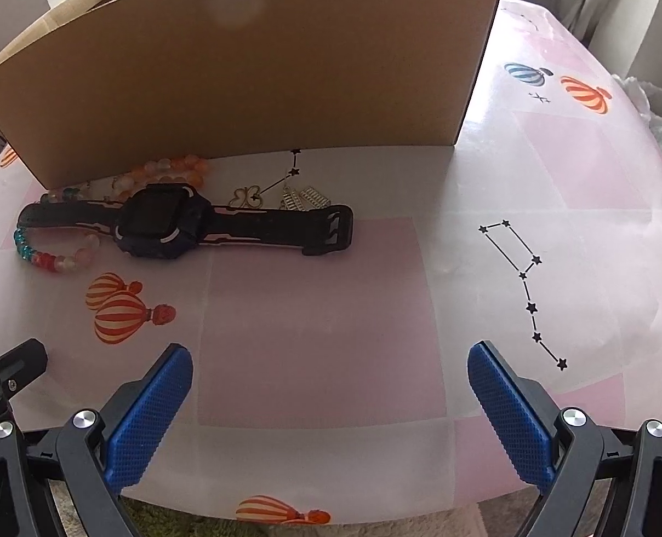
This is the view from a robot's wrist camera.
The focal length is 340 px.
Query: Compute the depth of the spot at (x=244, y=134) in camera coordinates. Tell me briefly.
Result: It's 6.8 inches away.
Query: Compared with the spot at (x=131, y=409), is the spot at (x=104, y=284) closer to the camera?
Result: Nope.
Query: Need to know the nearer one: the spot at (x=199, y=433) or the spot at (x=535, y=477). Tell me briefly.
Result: The spot at (x=535, y=477) is nearer the lens.
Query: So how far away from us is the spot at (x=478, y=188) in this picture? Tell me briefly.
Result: It's 6.7 inches away.
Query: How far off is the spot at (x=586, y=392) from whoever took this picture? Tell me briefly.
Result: I'd estimate 4.5 inches.
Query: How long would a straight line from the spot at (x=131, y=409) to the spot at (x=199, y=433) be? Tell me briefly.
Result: 2.2 inches or so.
